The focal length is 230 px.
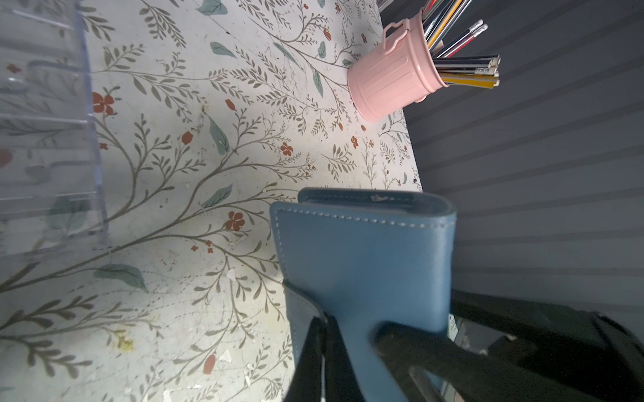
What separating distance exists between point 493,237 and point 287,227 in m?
0.513

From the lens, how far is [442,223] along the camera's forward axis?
0.232ft

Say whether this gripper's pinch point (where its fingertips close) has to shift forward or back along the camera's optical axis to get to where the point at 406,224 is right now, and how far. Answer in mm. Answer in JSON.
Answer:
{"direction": "back", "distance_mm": 20}

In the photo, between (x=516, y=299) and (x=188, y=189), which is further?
(x=188, y=189)

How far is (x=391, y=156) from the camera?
0.402 m

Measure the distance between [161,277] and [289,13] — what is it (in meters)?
0.300

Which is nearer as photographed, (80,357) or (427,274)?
(427,274)

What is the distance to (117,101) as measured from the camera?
0.473 feet

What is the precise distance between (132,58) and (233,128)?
7.5 cm

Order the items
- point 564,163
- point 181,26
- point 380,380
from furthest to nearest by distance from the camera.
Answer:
1. point 564,163
2. point 181,26
3. point 380,380

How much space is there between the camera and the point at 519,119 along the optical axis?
407 millimetres

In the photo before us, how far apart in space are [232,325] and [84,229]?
0.107 m

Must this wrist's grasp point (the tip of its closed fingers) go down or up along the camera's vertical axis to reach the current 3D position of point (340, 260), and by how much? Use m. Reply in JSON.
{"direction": "up", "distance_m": 0.029}

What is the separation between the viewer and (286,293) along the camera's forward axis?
11.0 cm

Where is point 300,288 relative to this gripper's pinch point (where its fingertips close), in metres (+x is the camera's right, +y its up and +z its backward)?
(-0.009, 0.014, -0.009)

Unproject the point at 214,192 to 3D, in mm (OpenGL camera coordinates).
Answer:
(-85, 7, -177)

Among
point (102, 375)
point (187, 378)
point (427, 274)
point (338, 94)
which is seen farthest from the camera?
point (338, 94)

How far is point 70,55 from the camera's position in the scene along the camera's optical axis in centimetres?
13.2

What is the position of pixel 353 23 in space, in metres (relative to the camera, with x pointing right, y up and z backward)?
(0.053, 0.288, -0.391)

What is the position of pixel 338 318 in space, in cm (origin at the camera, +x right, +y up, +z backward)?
(0.7, -4.7, -9.7)

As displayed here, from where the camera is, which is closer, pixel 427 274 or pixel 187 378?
pixel 427 274

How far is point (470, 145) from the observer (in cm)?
46.2

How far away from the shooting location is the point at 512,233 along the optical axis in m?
0.436

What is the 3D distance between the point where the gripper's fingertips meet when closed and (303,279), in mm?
21

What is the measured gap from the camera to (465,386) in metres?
0.075

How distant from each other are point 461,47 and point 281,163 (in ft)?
0.984

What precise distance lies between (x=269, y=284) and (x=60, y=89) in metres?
0.177
